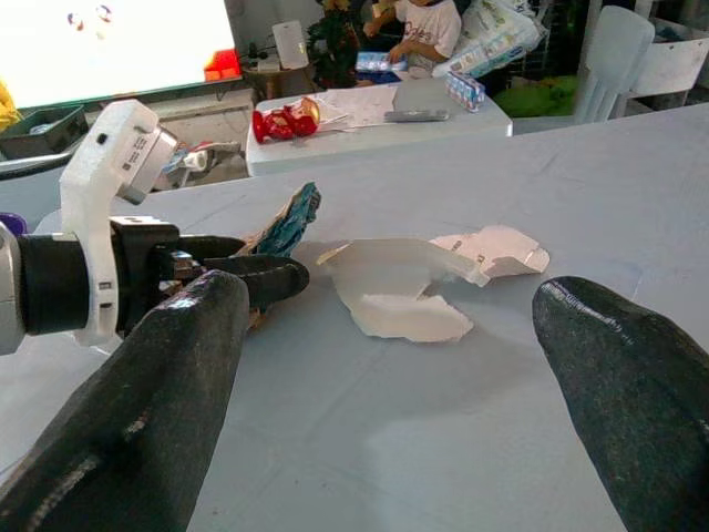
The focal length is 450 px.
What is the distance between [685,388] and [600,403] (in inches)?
0.73

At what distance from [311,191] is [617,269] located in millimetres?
210

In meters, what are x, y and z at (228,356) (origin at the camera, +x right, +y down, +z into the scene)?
(-0.025, 0.018, 0.087)

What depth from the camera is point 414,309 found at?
27.7cm

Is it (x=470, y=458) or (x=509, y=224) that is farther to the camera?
(x=509, y=224)

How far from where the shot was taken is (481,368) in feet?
0.783

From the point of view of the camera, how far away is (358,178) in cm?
42.9

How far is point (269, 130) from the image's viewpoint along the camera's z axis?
1.182 meters

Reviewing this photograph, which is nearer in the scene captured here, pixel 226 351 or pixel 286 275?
pixel 226 351

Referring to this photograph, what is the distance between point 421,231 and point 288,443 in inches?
7.64

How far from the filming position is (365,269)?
0.994 feet

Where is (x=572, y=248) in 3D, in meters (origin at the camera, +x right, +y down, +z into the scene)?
(0.153, -0.010, 0.316)

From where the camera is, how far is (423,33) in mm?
1538

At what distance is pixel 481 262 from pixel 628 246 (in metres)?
0.114

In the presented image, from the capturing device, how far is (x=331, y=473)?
0.661ft

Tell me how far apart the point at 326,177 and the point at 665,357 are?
1.282ft

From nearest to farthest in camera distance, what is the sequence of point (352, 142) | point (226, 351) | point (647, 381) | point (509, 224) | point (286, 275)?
1. point (647, 381)
2. point (226, 351)
3. point (286, 275)
4. point (509, 224)
5. point (352, 142)

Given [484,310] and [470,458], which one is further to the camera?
[484,310]

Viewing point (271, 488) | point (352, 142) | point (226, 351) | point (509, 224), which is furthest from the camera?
point (352, 142)

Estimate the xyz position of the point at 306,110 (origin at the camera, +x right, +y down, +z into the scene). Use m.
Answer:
(-0.128, -0.395, 1.161)

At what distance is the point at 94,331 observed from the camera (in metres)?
0.213

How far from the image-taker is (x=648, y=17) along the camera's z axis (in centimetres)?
132.3

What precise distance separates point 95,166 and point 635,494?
0.222 m
